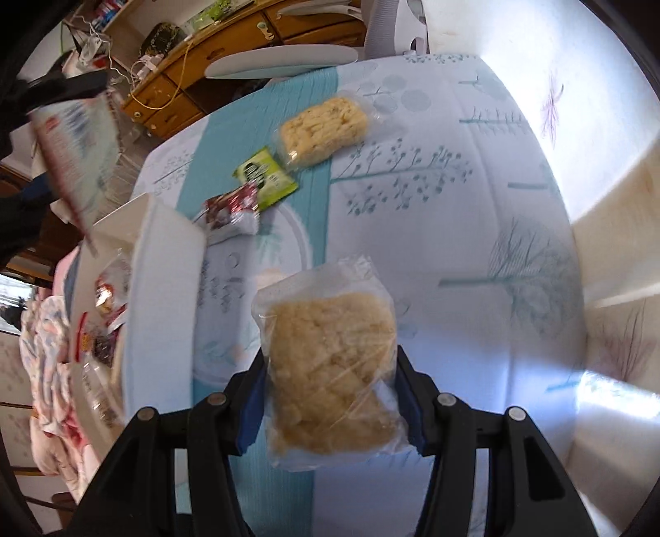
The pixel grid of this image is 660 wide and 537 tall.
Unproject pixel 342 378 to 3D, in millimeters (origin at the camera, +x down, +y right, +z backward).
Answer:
(36, 4, -93)

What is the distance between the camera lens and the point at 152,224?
17.8cm

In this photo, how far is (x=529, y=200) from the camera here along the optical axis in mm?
162

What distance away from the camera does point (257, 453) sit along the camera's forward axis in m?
0.193

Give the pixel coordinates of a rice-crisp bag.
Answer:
[330, 371]

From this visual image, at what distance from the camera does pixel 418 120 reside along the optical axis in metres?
0.210

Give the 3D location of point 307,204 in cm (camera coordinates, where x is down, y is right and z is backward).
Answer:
(-7.4, -2.2, -22.7)

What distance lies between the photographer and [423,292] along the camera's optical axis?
18.0 centimetres

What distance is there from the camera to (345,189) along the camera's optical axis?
21.8 cm

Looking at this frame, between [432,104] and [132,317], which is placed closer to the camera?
[132,317]

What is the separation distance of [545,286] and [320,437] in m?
0.193

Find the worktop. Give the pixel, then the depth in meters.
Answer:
(474,215), 0.178 meters

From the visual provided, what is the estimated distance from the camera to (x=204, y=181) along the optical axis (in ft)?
0.953

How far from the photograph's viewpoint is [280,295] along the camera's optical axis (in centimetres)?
11.1

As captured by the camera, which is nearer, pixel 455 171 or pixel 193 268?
pixel 455 171

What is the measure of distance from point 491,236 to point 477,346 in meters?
0.087

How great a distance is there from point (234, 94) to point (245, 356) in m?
1.501

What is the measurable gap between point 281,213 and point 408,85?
8.66 inches

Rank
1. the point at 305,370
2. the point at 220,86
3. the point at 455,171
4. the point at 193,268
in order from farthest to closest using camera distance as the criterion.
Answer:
1. the point at 220,86
2. the point at 193,268
3. the point at 455,171
4. the point at 305,370
